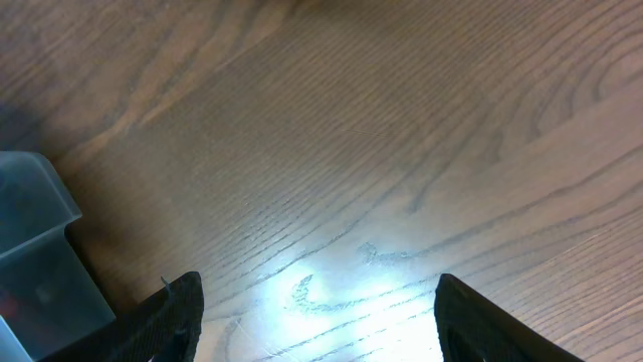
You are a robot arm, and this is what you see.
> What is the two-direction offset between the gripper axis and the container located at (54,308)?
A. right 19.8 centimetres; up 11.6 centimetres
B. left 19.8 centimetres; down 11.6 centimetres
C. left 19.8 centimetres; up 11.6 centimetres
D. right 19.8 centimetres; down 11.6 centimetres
B
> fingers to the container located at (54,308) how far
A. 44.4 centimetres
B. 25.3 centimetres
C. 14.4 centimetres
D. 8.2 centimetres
B
